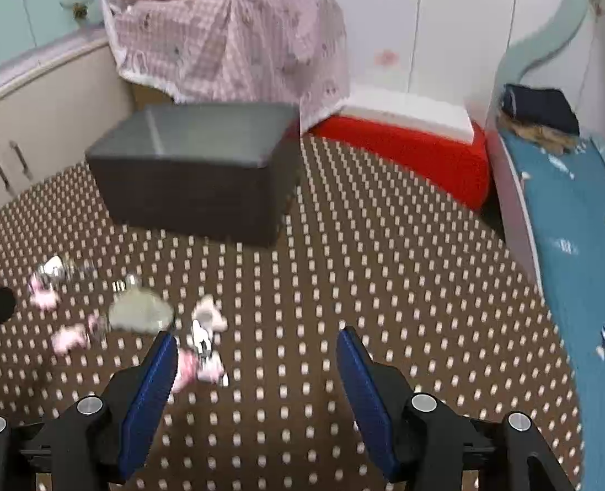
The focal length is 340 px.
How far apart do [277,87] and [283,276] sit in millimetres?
856

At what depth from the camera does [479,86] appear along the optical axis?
4.060 feet

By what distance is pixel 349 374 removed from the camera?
104 millimetres

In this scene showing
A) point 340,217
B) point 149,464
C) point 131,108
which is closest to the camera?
point 149,464

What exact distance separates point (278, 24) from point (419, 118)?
0.624 meters

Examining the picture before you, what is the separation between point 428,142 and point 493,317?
110.7cm

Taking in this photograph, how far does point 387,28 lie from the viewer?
1214 mm

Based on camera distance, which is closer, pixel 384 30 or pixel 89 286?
pixel 89 286

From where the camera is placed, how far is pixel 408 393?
3.32 inches

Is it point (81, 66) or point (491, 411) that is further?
point (81, 66)

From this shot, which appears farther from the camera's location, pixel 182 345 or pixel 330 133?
pixel 330 133

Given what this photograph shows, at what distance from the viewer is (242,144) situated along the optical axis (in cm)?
20.4

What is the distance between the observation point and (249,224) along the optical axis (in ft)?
0.734

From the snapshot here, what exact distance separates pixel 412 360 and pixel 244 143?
16.4cm

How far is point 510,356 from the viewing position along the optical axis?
17.7 centimetres

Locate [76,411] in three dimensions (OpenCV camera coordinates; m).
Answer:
(-0.053, 0.040, 0.061)

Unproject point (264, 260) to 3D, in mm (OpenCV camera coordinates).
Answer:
(-26, 10, 230)

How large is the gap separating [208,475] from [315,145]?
304mm

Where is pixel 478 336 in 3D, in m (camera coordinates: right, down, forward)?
(0.112, 0.055, 0.188)

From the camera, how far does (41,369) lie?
15.7cm

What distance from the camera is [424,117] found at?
117.7 centimetres

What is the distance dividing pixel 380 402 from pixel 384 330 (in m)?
0.116

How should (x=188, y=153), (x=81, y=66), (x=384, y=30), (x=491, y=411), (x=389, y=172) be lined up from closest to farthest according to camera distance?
(x=491, y=411) < (x=188, y=153) < (x=389, y=172) < (x=81, y=66) < (x=384, y=30)
